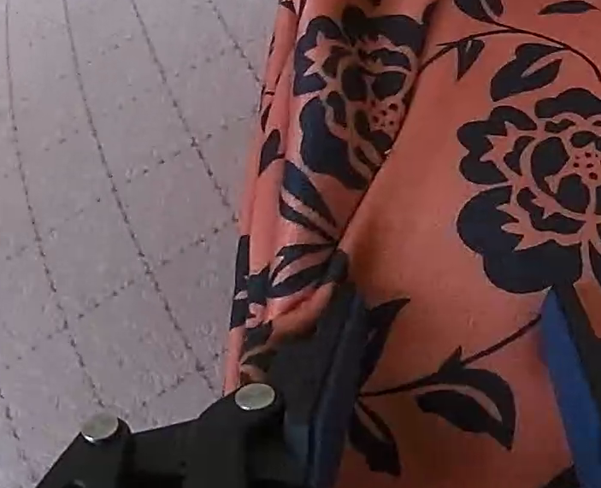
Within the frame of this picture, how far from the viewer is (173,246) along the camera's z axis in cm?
17.4

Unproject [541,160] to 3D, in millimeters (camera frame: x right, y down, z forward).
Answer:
(63, -21, 125)

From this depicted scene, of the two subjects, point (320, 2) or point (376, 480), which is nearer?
point (376, 480)

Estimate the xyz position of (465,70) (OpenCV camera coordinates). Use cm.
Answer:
(4.7, -5.0, 14.1)

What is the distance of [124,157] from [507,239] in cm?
14.0

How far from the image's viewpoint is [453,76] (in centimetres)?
14.0

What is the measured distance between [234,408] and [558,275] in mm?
78

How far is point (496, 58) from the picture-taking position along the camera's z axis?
0.143 m

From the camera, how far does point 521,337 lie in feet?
0.346

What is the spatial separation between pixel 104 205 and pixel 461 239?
0.126 meters

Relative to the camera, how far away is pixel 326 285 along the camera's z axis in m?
0.116

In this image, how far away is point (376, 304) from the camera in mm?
114

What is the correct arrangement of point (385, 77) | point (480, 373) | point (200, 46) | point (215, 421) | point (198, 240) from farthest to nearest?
point (200, 46)
point (198, 240)
point (385, 77)
point (480, 373)
point (215, 421)

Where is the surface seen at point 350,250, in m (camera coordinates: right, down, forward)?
(0.011, 0.002, 0.119)

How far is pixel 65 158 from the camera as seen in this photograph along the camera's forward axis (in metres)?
0.191

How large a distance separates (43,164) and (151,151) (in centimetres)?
4.8

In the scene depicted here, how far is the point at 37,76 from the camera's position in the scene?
0.694 feet

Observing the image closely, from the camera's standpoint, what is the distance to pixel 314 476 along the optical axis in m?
0.073

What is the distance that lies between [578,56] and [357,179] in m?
0.086

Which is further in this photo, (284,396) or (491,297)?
(491,297)

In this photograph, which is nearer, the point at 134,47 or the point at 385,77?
the point at 385,77

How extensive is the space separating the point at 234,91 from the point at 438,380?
142 mm

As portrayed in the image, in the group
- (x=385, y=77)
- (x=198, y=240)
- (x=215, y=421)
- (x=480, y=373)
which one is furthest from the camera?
(x=198, y=240)
